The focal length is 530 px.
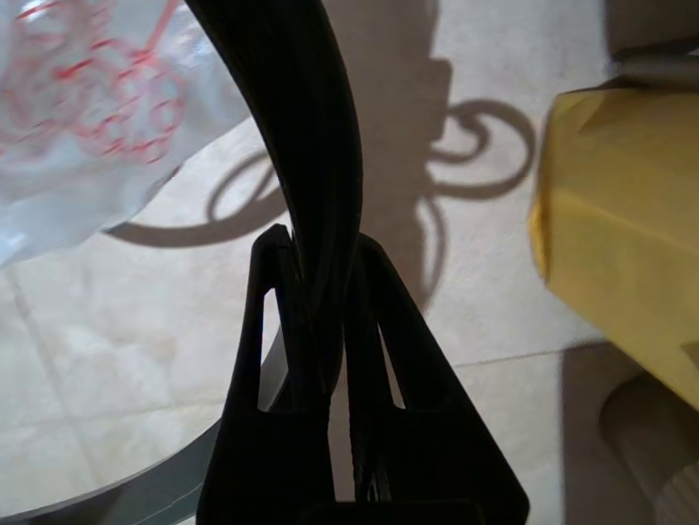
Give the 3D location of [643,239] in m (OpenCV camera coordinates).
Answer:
(0.177, -0.014, 0.347)

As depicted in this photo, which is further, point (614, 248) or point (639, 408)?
point (639, 408)

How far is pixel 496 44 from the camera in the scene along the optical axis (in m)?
0.399

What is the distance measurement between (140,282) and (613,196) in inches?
14.68

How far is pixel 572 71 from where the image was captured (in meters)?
0.411

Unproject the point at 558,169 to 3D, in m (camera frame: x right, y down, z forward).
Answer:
(0.149, -0.068, 0.407)

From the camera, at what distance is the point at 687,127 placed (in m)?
0.309

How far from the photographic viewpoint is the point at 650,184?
326 millimetres

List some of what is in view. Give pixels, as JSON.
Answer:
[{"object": "full trash bag", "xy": [21, 105]}]

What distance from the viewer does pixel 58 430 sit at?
520 mm

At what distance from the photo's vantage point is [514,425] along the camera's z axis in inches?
21.28

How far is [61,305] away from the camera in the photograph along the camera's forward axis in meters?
0.463

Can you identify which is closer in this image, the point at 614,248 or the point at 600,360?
the point at 614,248

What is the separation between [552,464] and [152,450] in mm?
412

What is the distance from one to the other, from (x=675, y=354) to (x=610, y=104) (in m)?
0.168

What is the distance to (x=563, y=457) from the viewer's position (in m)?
0.562

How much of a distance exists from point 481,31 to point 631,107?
0.114 metres
